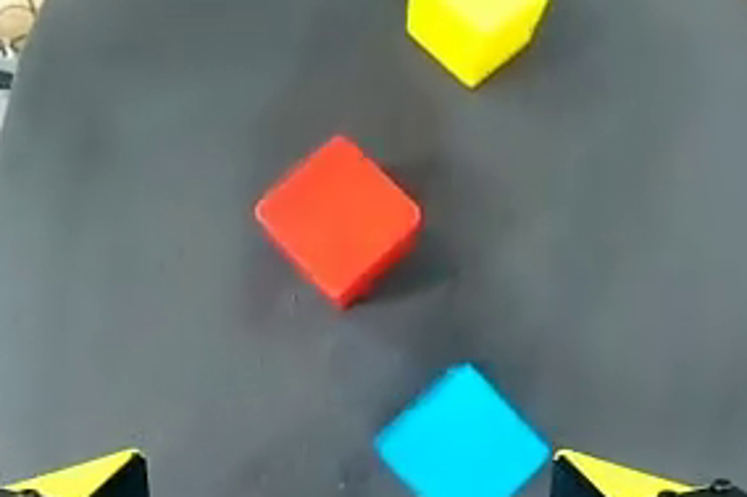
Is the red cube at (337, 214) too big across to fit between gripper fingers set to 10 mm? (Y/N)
Y.
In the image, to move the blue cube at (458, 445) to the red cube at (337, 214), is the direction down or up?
up
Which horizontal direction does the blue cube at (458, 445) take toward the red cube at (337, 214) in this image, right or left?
left
